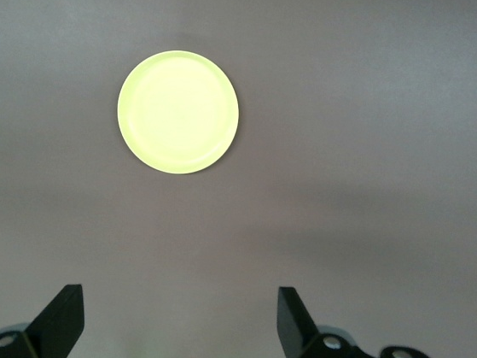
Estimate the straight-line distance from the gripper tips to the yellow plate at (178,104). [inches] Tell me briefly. The distance from the fingertips to the yellow plate at (178,104) is 15.3 in.
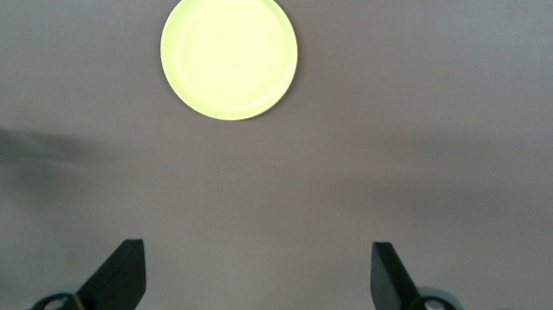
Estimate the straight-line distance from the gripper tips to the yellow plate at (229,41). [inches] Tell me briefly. The distance from the fingertips to the yellow plate at (229,41) is 16.0 in.
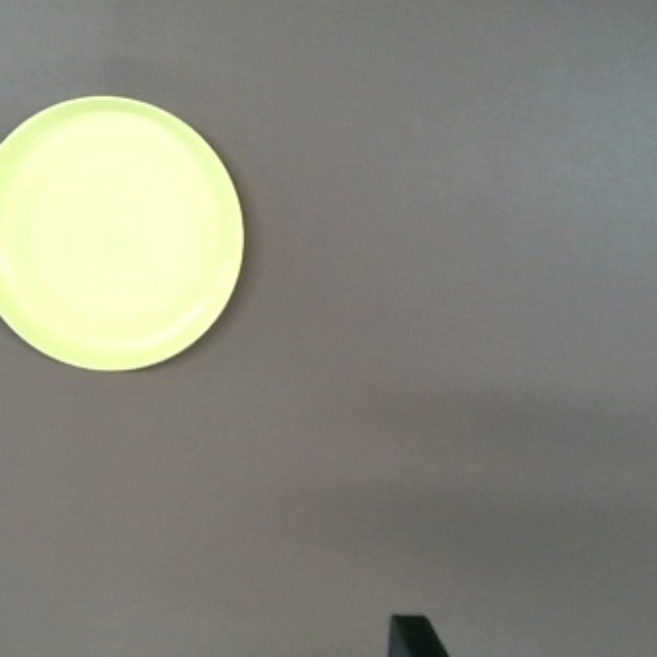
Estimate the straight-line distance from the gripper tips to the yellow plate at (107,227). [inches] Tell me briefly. The distance from the fingertips to the yellow plate at (107,227) is 15.8 in.
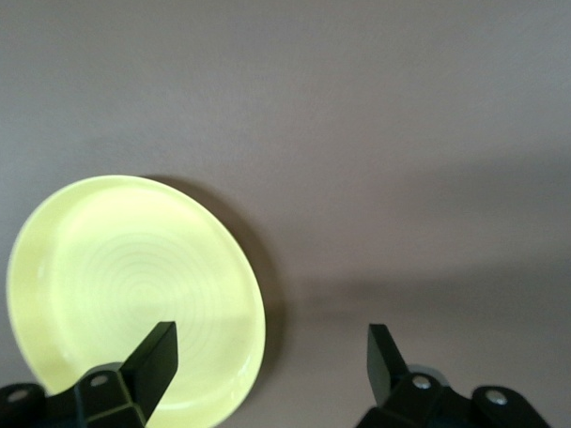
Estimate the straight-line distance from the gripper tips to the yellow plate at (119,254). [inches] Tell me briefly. The distance from the fingertips to the yellow plate at (119,254) is 5.7 in.
